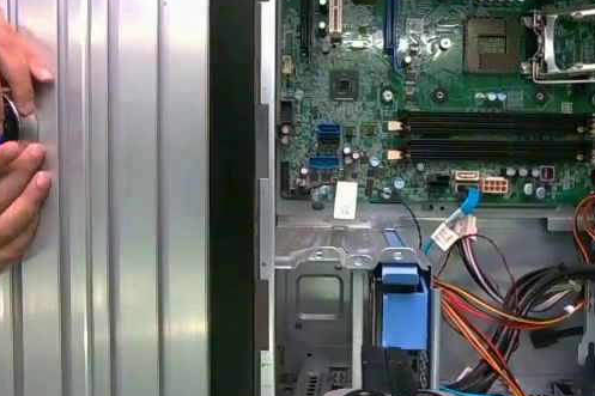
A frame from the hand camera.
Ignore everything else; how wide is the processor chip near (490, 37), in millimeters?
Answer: The real width of the processor chip near (490, 37) is roughly 39 millimeters.
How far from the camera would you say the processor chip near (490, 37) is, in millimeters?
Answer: Measured from the camera, the processor chip near (490, 37) is 353 millimeters away.
